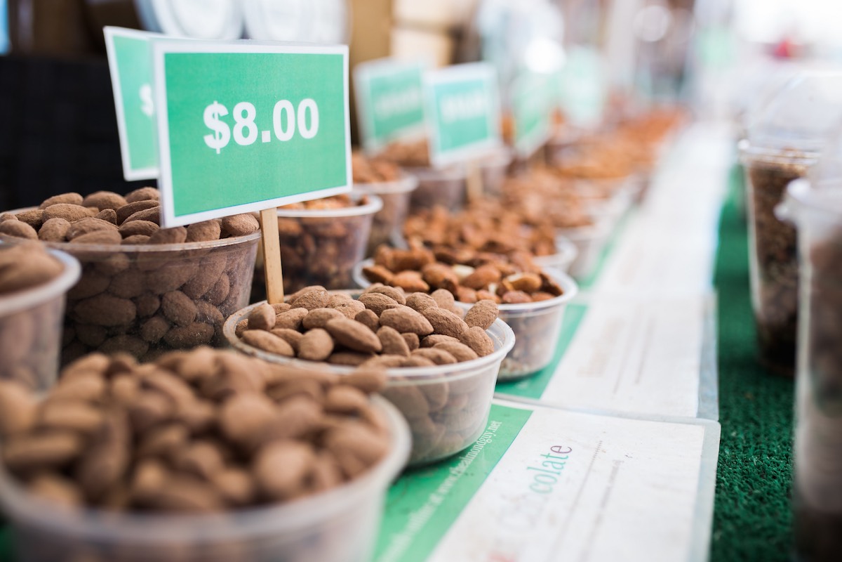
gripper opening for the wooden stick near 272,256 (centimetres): 0.8
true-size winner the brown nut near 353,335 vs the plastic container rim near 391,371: plastic container rim
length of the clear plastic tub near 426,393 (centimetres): 11.3
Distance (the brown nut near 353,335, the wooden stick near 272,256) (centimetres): 9.7
